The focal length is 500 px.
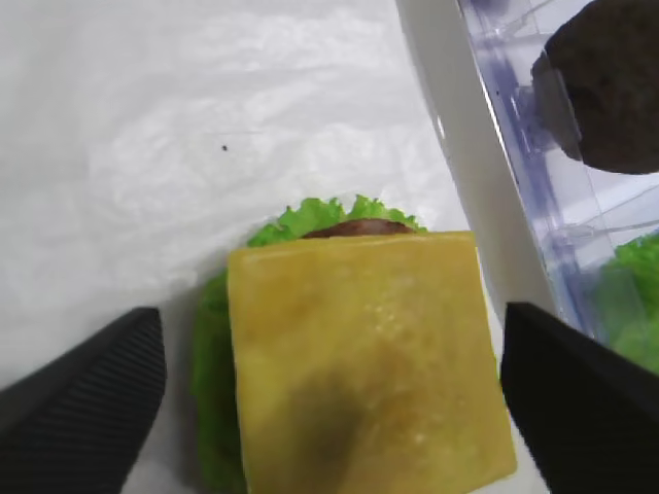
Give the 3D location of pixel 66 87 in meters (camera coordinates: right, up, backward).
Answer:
(-0.085, 0.043, -0.163)

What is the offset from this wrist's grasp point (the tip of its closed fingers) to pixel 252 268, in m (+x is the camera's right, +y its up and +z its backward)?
(-0.022, 0.016, -0.012)

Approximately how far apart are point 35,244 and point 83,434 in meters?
0.084

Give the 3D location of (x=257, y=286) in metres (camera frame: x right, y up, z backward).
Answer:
(-0.019, -0.017, -0.133)

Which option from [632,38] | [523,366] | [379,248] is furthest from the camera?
[632,38]

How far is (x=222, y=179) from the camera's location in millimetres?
183

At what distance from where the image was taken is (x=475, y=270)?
0.172m

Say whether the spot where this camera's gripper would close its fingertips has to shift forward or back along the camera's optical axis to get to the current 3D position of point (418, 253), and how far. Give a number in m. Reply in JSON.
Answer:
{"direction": "forward", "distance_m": 0.041}

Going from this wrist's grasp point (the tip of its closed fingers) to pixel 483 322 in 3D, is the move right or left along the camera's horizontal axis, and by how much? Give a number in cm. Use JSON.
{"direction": "right", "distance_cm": 5.0}

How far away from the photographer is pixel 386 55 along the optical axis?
23.4 cm

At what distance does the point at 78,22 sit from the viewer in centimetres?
16.8

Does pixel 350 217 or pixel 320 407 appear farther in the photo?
pixel 350 217

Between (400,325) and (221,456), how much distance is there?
10.0 cm

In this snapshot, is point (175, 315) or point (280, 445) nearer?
point (280, 445)

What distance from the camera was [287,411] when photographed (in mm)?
94

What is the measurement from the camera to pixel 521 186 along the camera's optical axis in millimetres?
277

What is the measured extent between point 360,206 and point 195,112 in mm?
69

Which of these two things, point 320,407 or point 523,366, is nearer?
point 523,366

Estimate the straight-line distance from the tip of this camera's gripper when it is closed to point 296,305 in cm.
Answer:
2.1

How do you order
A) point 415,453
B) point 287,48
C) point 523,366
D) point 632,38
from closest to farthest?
1. point 415,453
2. point 523,366
3. point 287,48
4. point 632,38

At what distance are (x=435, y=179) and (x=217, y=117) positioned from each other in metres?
0.105

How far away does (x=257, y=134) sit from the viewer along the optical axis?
0.194 meters

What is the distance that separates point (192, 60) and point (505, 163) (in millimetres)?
143

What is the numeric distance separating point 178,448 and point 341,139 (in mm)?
165

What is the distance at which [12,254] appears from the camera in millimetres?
148

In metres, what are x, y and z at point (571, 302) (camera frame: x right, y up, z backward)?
(0.134, -0.044, -0.283)

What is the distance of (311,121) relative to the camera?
0.207 m
